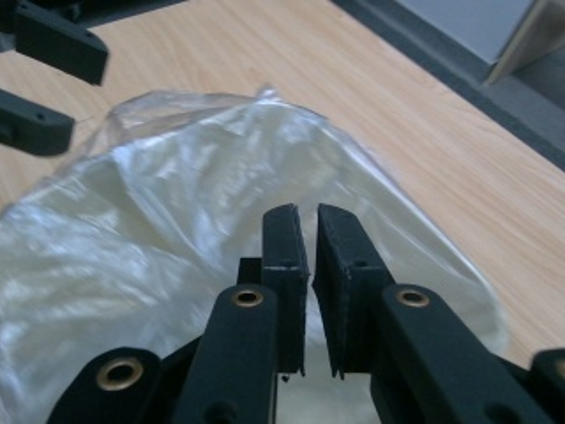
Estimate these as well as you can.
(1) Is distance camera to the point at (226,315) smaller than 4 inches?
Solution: yes
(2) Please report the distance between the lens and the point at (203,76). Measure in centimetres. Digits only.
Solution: 41.9
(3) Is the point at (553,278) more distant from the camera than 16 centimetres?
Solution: yes
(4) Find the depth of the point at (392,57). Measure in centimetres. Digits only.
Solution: 47.6
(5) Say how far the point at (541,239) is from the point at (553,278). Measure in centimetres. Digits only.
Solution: 3.8
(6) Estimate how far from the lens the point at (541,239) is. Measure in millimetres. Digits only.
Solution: 347
